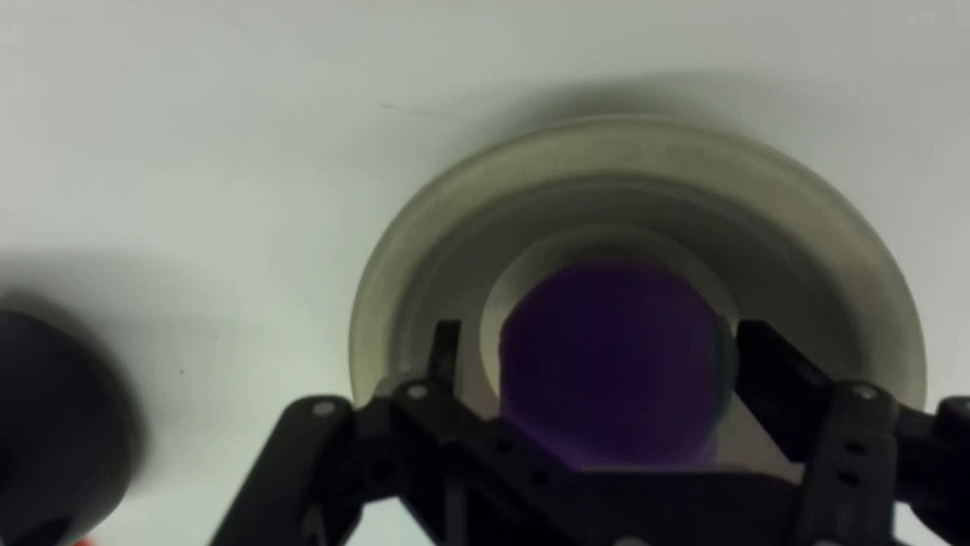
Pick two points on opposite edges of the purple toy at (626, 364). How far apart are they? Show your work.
Actual span ~ 6.3 cm
Opposite edges: (501, 364), (735, 364)
Span in pixels = 735 - 501 = 234 px
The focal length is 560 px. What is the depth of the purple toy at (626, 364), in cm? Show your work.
Distance = focal length * actual span / span in pixels = 560 * 6.3 / 234 = 15.1 cm
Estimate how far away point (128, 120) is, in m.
0.20
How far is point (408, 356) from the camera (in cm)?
17.8
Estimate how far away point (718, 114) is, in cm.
16.5
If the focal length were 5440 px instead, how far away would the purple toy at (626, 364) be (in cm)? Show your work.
Distance = focal length * actual span / span in pixels = 5440 * 6.3 / 234 = 146.5 cm
